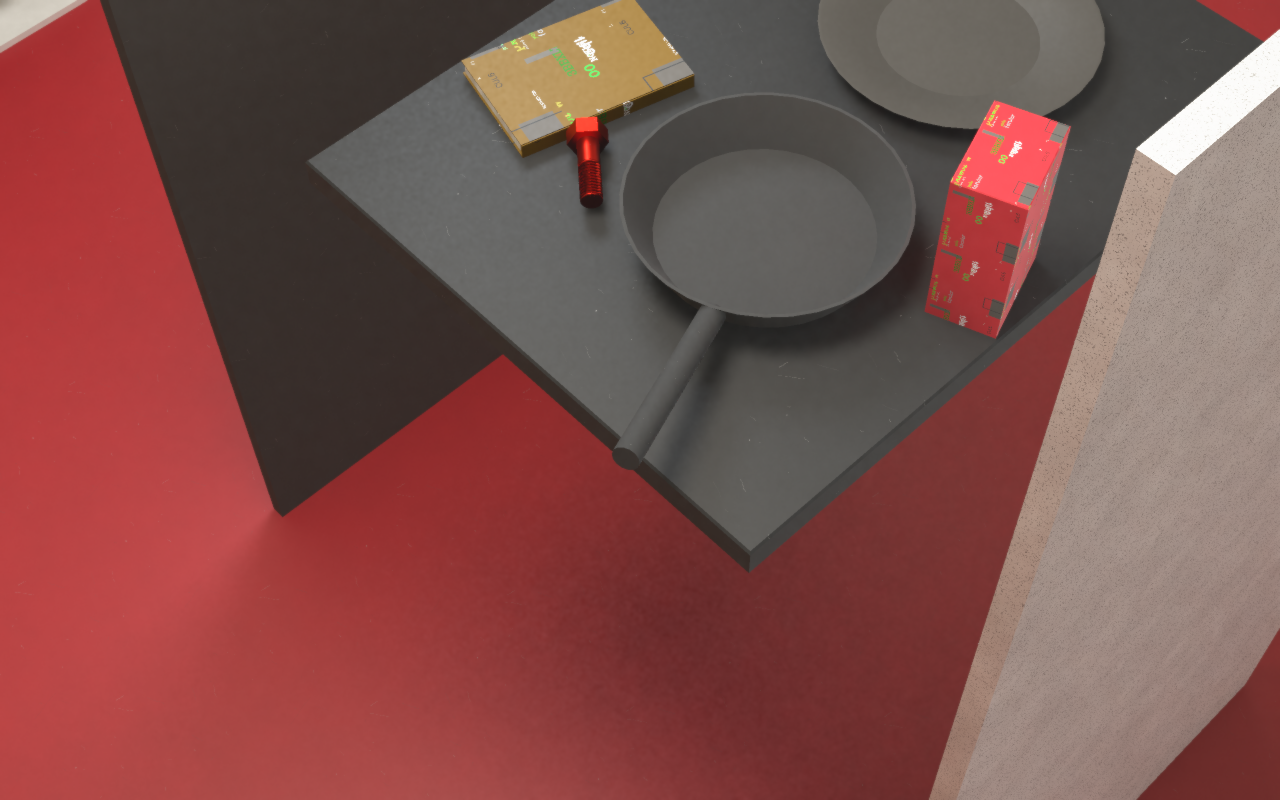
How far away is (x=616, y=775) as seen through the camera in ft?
7.225

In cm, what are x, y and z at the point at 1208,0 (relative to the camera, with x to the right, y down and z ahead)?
(94.1, -66.1, 296.8)

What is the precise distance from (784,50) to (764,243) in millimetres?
229

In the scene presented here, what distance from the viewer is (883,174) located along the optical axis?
1487mm

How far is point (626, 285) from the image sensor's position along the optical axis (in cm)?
145.9

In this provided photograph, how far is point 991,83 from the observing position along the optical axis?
157.9cm

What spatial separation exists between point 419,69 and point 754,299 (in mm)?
747

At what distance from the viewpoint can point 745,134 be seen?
153.1 cm

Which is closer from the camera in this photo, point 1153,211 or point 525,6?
point 1153,211

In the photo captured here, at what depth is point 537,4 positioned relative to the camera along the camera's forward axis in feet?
6.960

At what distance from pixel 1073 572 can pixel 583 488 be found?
1406 mm

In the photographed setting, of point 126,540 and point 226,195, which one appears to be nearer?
point 226,195

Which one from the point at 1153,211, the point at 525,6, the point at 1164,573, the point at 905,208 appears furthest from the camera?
the point at 525,6

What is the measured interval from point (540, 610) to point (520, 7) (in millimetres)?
770

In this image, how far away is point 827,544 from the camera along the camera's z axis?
238.5 cm

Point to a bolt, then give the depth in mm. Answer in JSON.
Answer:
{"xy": [588, 152], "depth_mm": 1509}

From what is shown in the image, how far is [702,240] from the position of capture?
4.857ft

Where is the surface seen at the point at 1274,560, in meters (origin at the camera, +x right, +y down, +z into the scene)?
(0.607, 0.153, 1.714)

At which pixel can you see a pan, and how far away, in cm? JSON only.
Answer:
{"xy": [758, 223], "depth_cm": 149.0}
